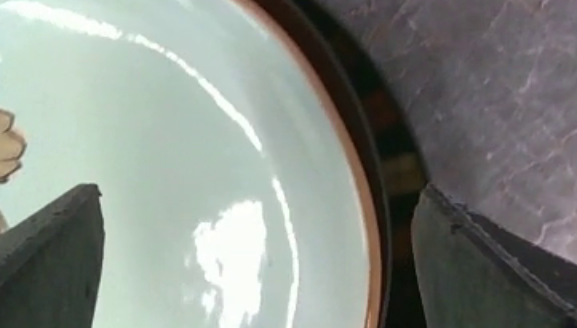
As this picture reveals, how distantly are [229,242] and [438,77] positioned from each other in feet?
0.283

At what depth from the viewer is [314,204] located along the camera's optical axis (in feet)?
0.616

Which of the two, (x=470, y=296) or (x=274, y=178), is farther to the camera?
(x=274, y=178)

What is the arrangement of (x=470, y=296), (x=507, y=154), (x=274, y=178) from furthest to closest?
(x=507, y=154) → (x=274, y=178) → (x=470, y=296)

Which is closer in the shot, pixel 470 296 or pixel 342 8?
pixel 470 296

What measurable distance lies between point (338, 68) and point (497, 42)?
0.063 meters

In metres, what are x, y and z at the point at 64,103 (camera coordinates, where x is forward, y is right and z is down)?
(0.217, -0.071, -0.019)

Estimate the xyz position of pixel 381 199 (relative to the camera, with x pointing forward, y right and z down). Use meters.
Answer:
(0.184, 0.024, 0.009)

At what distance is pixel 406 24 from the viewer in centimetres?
22.6

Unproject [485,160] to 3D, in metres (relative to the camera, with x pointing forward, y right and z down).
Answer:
(0.223, 0.062, -0.001)

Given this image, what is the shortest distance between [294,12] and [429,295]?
89mm

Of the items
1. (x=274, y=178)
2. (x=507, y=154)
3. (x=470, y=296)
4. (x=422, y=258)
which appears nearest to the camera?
(x=470, y=296)

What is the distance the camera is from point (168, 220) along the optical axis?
209 millimetres

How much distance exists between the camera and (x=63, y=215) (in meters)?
0.120

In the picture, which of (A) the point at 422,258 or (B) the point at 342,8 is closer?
(A) the point at 422,258

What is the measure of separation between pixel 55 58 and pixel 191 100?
0.164ft

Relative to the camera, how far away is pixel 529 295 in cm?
8.8

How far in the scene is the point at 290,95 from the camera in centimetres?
18.4

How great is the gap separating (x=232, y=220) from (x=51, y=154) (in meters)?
0.067

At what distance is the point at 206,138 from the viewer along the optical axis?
198mm

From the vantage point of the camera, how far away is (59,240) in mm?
114

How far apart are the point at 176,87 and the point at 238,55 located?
0.024 m

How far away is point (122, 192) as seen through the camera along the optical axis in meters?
0.215
